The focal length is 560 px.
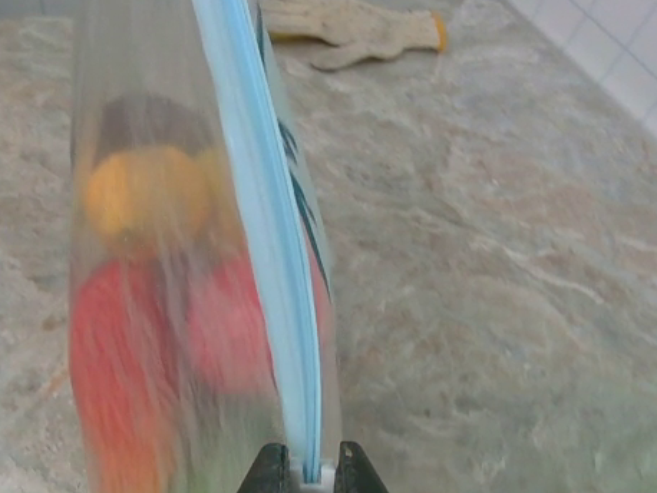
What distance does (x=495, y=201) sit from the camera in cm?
51.7

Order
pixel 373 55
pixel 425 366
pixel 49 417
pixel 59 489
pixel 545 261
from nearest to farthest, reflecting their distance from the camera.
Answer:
pixel 59 489 < pixel 49 417 < pixel 425 366 < pixel 545 261 < pixel 373 55

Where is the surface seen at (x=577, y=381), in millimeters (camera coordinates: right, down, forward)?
(178, 98, 408)

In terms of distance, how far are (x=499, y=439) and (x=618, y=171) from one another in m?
0.339

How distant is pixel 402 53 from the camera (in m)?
0.652

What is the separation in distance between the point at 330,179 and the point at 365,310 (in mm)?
138

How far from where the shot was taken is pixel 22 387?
0.335 metres

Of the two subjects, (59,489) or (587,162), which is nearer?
(59,489)

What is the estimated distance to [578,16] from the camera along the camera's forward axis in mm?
718

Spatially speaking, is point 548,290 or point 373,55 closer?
point 548,290

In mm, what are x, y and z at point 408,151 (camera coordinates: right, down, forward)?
(75, -90, 543)

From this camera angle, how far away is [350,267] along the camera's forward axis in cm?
44.0

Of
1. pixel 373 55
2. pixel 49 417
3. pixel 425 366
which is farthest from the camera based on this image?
pixel 373 55

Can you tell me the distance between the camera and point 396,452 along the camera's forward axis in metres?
0.351

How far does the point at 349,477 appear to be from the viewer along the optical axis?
7.6 centimetres

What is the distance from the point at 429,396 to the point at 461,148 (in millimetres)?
273

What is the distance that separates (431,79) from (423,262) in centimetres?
26.4

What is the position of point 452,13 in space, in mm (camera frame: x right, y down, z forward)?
(157, -297, 734)

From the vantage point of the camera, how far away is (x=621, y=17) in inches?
26.27

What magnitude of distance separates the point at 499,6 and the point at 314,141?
405 mm

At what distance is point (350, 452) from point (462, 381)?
0.325 metres

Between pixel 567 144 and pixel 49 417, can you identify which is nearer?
pixel 49 417

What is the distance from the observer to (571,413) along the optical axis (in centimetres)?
39.0
